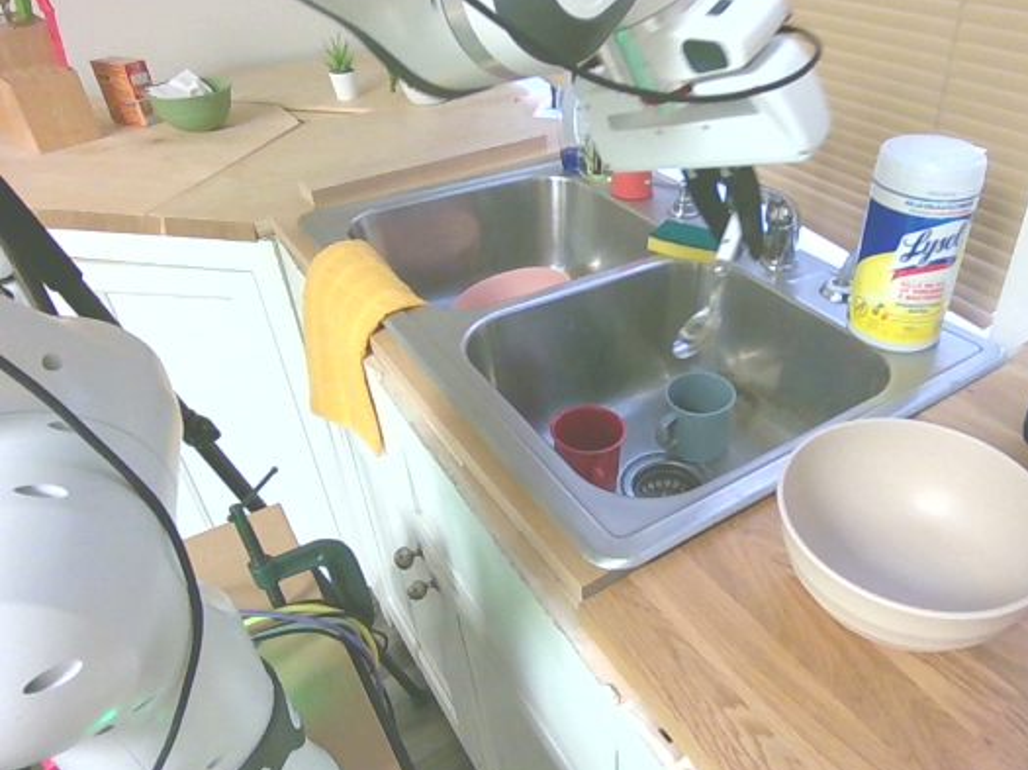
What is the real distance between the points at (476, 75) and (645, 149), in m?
0.172
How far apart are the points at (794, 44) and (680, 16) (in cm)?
7.4
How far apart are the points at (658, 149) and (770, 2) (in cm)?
14.6
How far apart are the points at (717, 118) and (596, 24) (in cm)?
14.2
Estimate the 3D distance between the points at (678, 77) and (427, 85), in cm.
16.2
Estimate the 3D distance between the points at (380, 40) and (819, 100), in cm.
27.8
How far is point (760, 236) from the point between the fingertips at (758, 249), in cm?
2.2
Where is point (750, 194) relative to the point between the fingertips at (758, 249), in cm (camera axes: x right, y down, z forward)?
-1.4, -3.3, -4.9
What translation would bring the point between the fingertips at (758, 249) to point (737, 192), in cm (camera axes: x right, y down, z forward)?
-2.6, -3.4, -5.4
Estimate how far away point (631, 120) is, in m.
0.592
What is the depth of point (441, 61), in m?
0.465
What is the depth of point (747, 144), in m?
0.537
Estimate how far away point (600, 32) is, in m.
0.425
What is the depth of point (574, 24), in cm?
41.2
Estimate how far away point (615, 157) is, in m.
0.632
